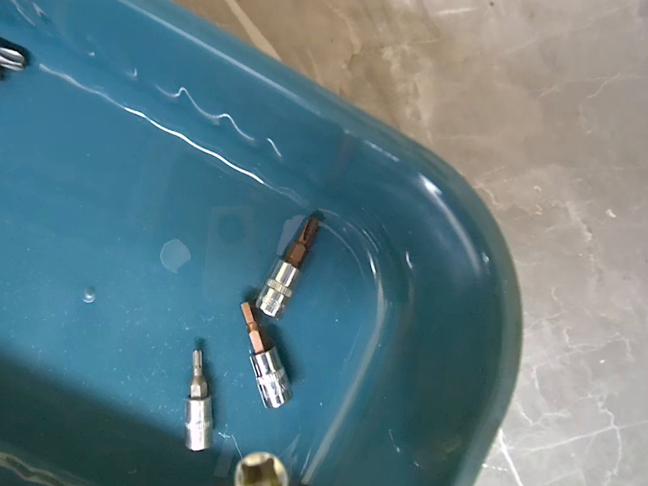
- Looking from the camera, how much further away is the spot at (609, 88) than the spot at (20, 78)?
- That's about 5.6 centimeters.
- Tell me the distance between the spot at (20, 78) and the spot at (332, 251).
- They're about 13.1 centimeters apart.
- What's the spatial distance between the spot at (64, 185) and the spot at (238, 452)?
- That's roughly 11.8 centimeters.
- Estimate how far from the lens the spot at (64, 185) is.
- It's 14.9 centimeters away.
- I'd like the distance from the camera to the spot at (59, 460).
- 15.1 centimeters, roughly.
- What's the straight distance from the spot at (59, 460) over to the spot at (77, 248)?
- 7.9 centimeters
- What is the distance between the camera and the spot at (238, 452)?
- Estimated at 16.4 centimeters.
